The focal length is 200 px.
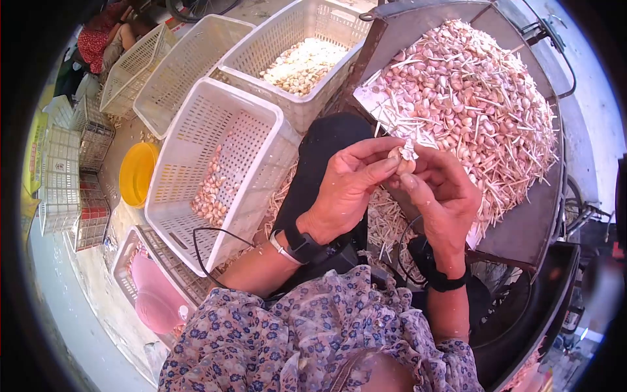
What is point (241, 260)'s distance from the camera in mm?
249

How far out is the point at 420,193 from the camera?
171mm

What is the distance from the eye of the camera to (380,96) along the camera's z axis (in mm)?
428

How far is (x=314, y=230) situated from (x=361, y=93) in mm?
363

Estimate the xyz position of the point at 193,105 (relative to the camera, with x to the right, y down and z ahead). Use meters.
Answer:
(-0.431, -0.323, 0.481)

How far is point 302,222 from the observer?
230mm

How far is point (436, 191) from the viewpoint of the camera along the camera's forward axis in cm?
21.0

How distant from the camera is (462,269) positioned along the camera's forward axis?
0.623 feet

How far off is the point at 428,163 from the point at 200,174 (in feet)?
2.778

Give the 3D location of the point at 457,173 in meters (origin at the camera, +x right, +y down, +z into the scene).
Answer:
(0.121, -0.030, 0.156)

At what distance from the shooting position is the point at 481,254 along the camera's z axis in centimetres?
44.3

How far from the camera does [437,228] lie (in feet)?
0.548

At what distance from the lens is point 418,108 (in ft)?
1.390

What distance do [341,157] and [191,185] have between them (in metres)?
0.752

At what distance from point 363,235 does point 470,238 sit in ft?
1.188

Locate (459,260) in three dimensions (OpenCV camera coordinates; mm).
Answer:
(146, 60, 181)

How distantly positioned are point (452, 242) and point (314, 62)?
0.859 m

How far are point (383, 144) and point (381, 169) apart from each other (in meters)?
0.030
